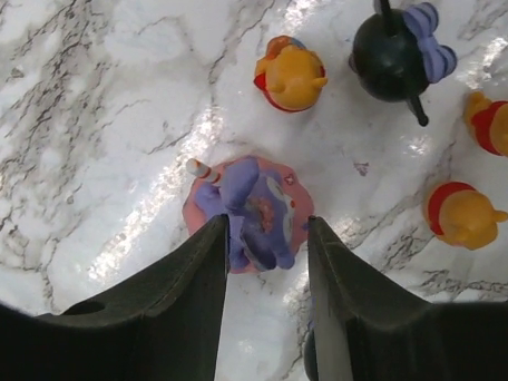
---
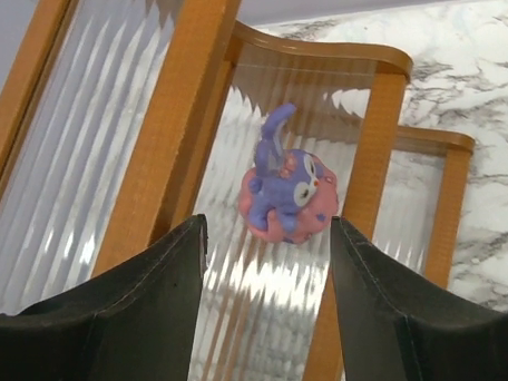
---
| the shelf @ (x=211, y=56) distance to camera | 6 inches. |
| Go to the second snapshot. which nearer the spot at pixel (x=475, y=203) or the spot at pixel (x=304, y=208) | The spot at pixel (x=304, y=208). |
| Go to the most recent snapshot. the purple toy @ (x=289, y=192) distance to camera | 9 inches. |
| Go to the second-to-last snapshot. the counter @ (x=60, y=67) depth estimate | 9 inches. |
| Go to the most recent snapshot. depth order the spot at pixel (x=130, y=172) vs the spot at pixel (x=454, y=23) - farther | The spot at pixel (x=454, y=23). |
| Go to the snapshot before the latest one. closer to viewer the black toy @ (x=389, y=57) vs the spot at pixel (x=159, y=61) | The black toy @ (x=389, y=57). |
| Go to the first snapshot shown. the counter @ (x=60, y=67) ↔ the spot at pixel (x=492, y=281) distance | 10 inches. |
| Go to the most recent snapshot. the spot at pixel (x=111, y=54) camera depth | 7 inches. |
